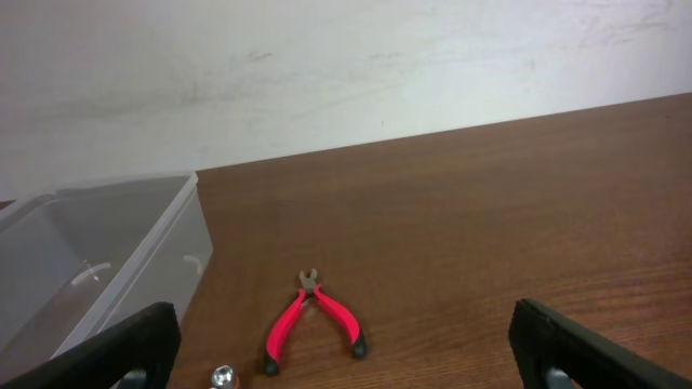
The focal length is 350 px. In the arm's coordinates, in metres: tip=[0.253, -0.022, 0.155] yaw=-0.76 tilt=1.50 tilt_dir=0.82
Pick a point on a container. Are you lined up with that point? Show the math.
Container: at (106, 243)
Where the gripper would land if it went straight down: below the picture
Gap right in the picture ~ -0.303 m
Gap up in the picture ~ 0.259 m
Picture right, in the arm's axes = (cos(yaw), sin(yaw)) = (cos(-0.76), sin(-0.76)) = (0.725, -0.689)
Picture up, in the arm's axes = (-sin(yaw), cos(yaw)) = (0.689, 0.725)
Move = gap right * picture right + gap up * picture up = -0.303 * (0.725, -0.689) + 0.259 * (0.689, 0.725) = (-0.041, 0.397) m
Target = tip + move = (0.253, -0.022) + (-0.041, 0.397) = (0.212, 0.375) m
Distance to move = sqrt((-0.041)**2 + 0.397**2) = 0.399 m
Lined up (within 0.02 m)? 0.399 >= 0.02, so no
